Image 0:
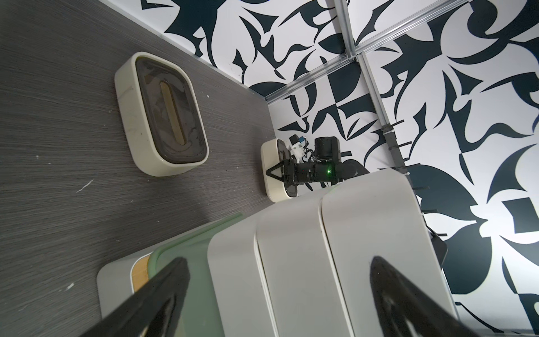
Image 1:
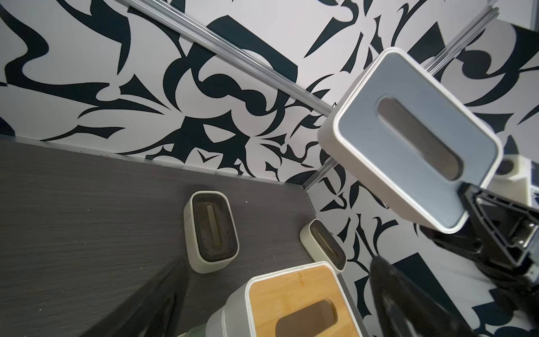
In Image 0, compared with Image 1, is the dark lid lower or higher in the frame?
higher
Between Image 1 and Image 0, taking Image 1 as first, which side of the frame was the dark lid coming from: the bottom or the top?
the bottom
